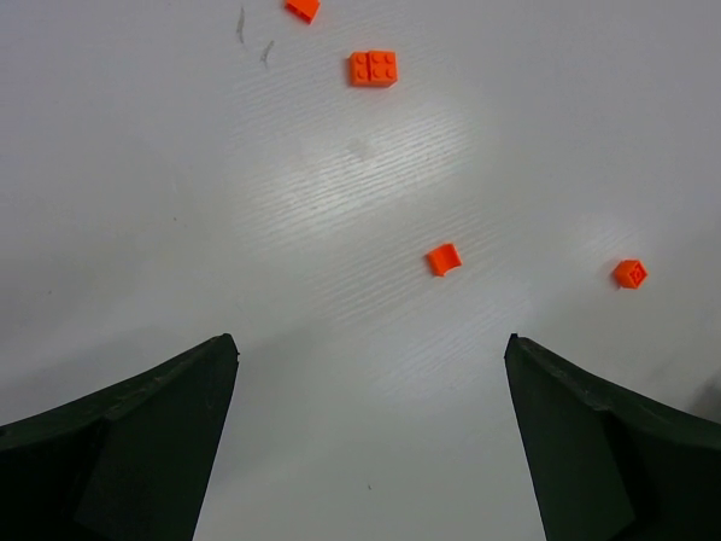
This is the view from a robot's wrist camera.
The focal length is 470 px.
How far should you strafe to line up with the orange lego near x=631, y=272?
right by 189 millimetres

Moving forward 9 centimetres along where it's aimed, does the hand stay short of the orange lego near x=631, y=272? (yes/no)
yes

